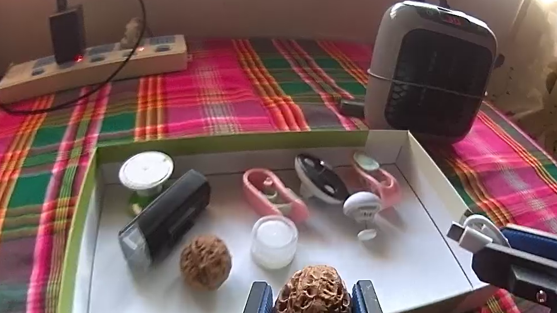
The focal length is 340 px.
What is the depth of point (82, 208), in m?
0.167
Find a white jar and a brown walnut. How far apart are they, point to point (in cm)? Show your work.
White jar: pixel (274, 240), depth ~ 19.0 cm
Brown walnut: pixel (310, 308), depth ~ 10.2 cm
Difference in the image plane ~ 2.3 cm
Depth difference = 19.0 - 10.2 = 8.8 cm
Total distance = sqrt(difference in the image plane**2 + depth difference**2) = sqrt(2.3**2 + 8.8**2) = 9.1 cm
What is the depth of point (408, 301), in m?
0.195
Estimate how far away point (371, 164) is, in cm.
24.8
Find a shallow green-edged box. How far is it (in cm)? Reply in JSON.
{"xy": [79, 226], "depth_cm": 15.8}
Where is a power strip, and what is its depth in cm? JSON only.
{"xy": [93, 69], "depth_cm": 31.7}
